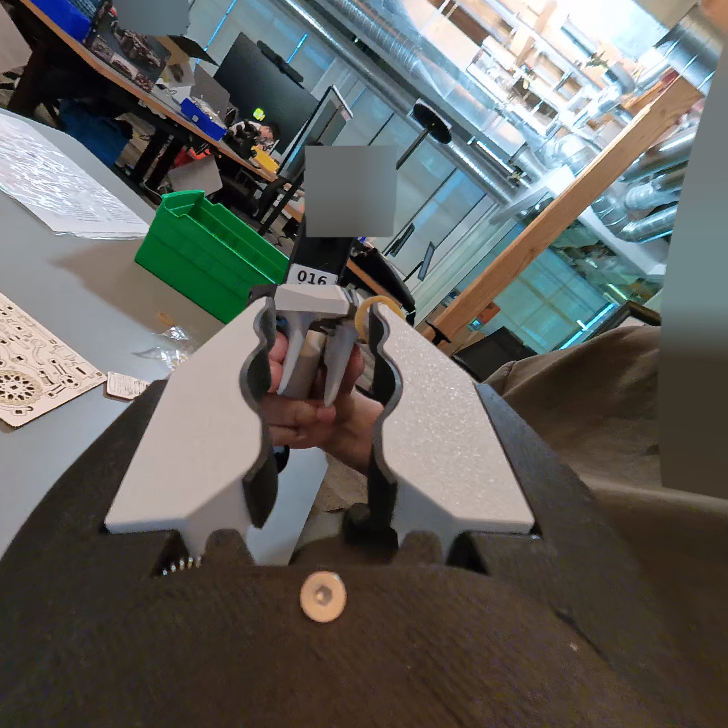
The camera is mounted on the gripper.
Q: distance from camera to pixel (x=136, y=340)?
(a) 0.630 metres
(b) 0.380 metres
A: (b) 0.380 metres
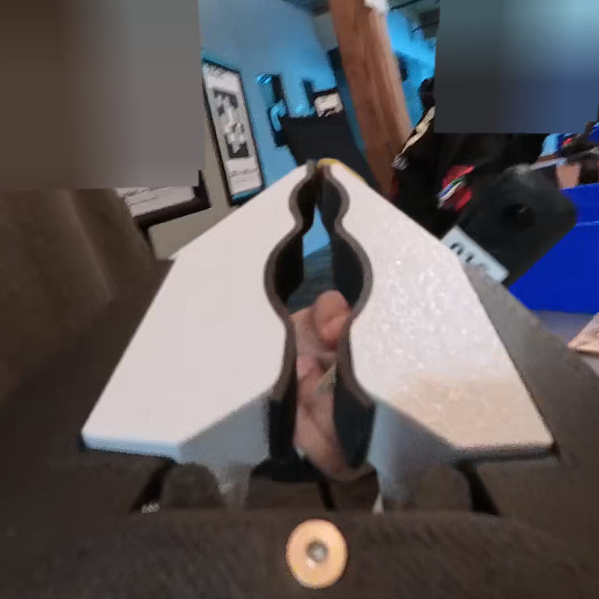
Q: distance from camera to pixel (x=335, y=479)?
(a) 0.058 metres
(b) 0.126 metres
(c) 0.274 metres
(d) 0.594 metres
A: (c) 0.274 metres
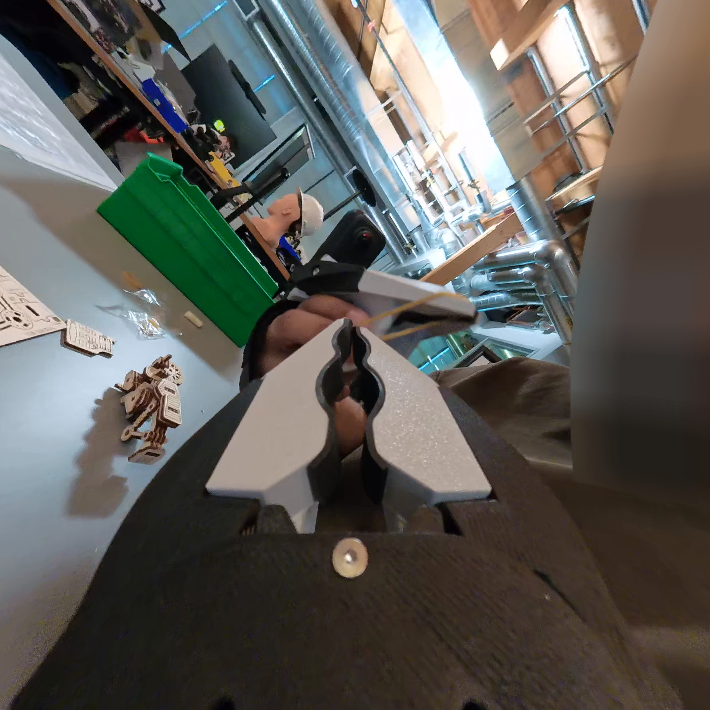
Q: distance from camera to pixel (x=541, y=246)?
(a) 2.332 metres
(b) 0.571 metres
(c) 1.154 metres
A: (a) 2.332 metres
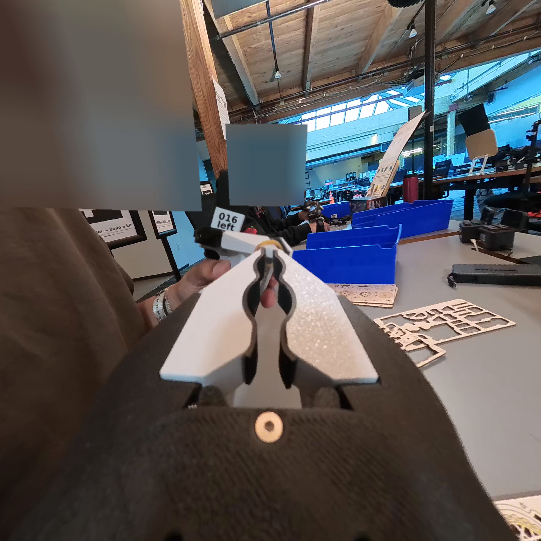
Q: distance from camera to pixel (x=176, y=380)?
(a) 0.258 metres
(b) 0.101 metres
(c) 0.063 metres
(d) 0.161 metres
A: (c) 0.063 metres
